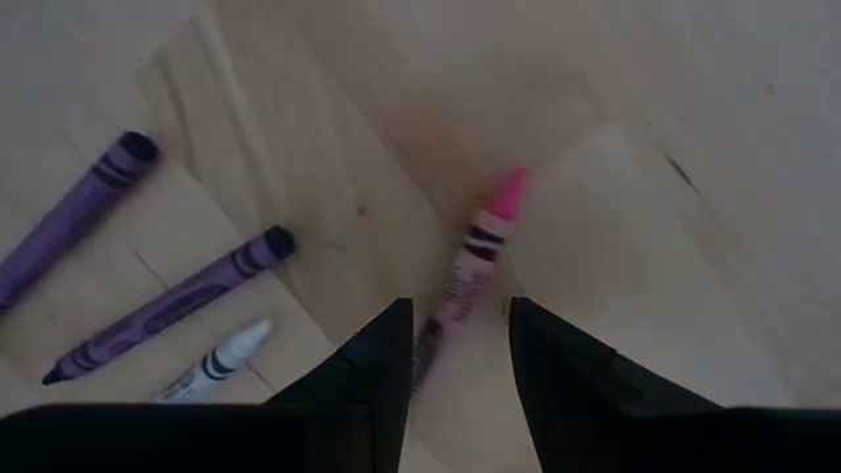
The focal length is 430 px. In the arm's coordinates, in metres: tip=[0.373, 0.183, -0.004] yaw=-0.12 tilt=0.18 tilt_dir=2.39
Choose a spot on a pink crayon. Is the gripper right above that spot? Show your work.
Pink crayon: at (476, 252)
Where the gripper would land: (466, 303)
Offset right in the image ≈ 0.002 m
Offset up in the image ≈ 0.014 m
Image right, in the arm's axes = (cos(yaw), sin(yaw)) = (cos(-0.12), sin(-0.12)) = (0.993, -0.120)
Image up, in the arm's axes = (-sin(yaw), cos(yaw)) = (0.120, 0.993)
Move = offset right × image right + offset up × image up = 0.002 × (0.993, -0.120) + 0.014 × (0.120, 0.993) = (0.004, 0.014) m
Target = tip + move = (0.373, 0.183) + (0.004, 0.014) = (0.377, 0.197) m
Distance to move = √(0.004² + 0.014²) = 0.015 m
Lined up (within 0.02 m)? 0.015 < 0.02, so yes
